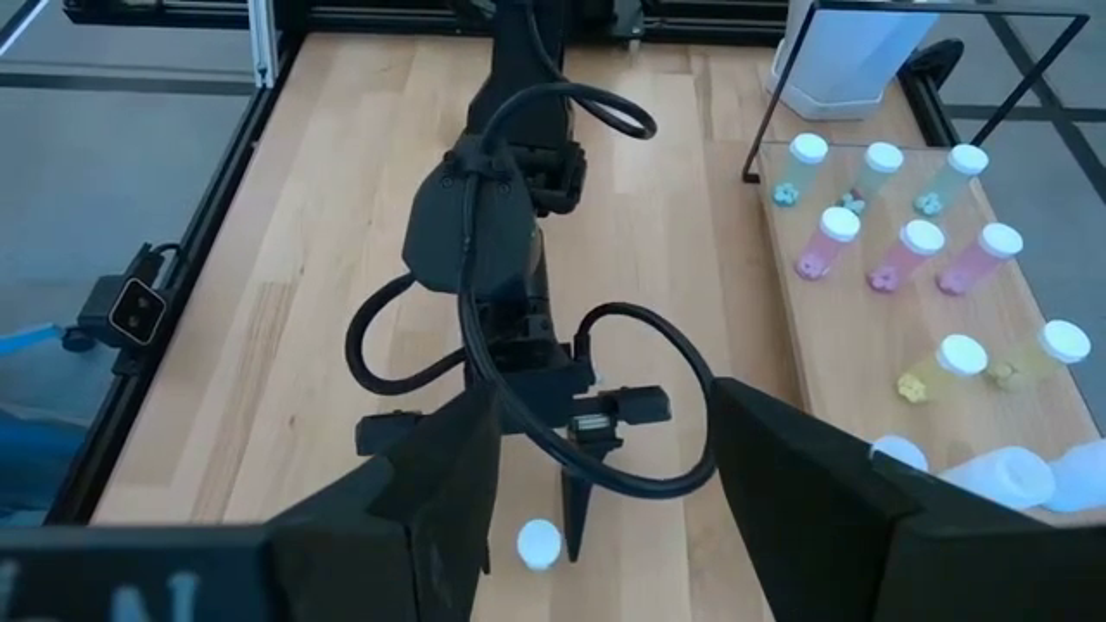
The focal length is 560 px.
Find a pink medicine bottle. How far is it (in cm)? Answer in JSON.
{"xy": [839, 223], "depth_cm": 40.3}
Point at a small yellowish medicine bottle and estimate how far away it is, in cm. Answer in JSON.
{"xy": [1058, 346], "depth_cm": 34.9}
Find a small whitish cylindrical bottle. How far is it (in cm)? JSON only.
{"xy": [954, 363], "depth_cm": 34.2}
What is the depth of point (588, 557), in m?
0.384
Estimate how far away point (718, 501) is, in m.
0.403
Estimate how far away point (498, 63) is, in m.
0.332
